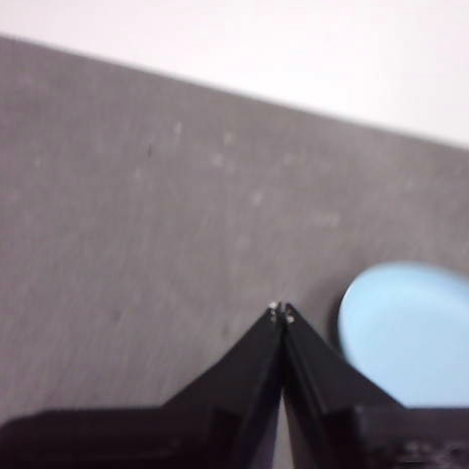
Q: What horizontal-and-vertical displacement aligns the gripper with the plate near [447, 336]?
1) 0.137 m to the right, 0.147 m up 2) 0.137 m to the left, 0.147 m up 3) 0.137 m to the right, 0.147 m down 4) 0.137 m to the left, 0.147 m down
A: 3)
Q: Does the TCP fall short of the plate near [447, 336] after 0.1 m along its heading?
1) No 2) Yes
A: 2)
